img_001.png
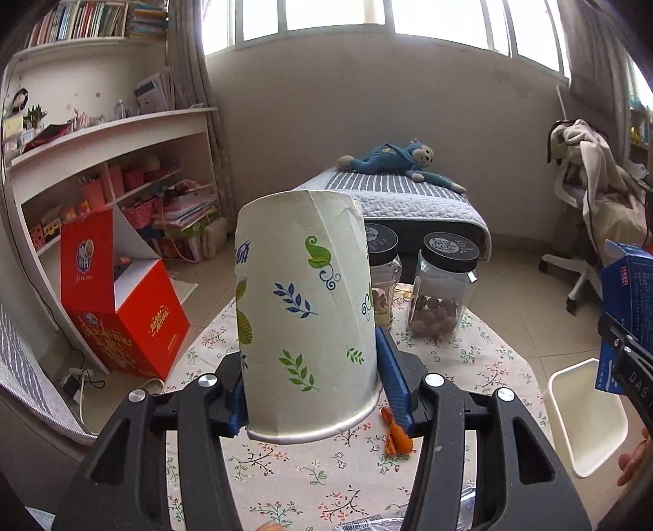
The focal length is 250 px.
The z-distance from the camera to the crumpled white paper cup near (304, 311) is 81 mm.
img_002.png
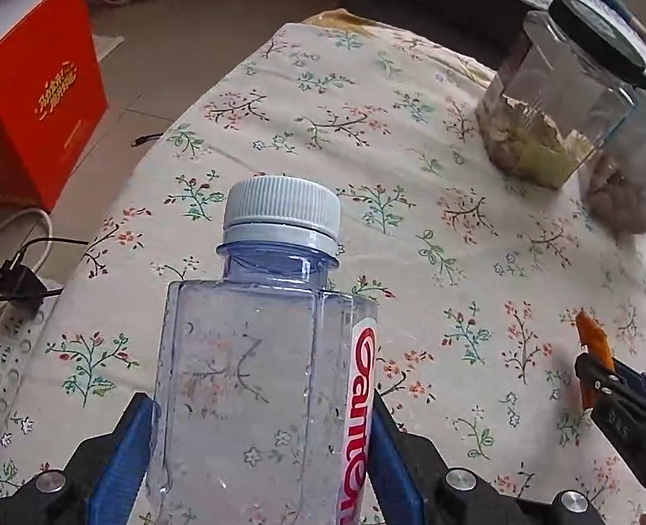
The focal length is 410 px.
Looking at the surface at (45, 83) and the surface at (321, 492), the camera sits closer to the surface at (321, 492).
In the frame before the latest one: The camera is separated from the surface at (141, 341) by 523 mm.
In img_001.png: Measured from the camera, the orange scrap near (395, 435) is 245 mm away.
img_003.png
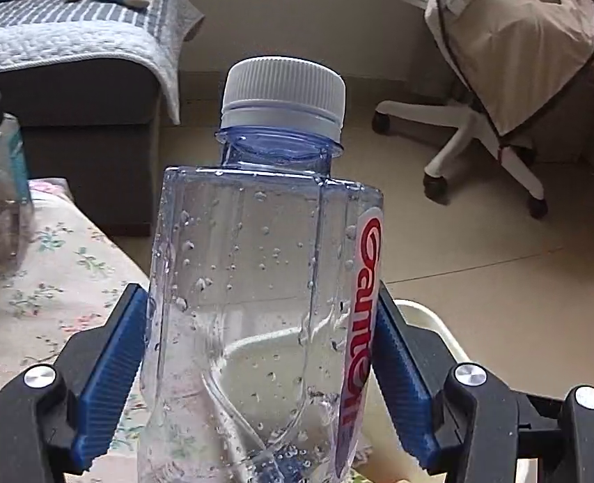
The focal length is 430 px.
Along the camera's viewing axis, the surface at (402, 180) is 1057 mm out.
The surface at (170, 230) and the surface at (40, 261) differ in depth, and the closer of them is the surface at (170, 230).
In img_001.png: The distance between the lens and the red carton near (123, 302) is 470 mm.
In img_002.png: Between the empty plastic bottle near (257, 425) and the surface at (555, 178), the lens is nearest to the empty plastic bottle near (257, 425).
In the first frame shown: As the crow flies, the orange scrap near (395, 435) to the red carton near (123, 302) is 626 mm.
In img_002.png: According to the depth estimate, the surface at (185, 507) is 79 mm from the camera.
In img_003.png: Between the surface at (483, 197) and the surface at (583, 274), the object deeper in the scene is the surface at (483, 197).
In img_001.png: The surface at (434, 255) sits 327 mm from the camera.
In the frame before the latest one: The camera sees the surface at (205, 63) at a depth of 740 mm.
